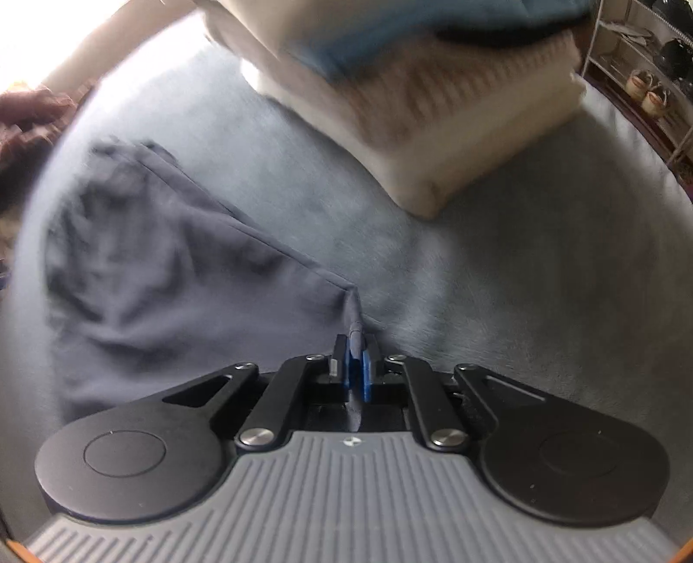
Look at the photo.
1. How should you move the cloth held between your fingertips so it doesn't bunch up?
Lift it slowly and keep it taut.
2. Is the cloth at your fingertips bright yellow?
No, it's dark grey-blue.
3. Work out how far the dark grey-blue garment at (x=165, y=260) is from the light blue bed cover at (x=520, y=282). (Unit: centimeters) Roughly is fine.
~26 cm
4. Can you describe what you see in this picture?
Your gripper is at the edge of a dark grey-blue cloth lying on a grey-blue fabric surface, with a stack of folded fabric behind it and a rack holding shoes in the top right corner.
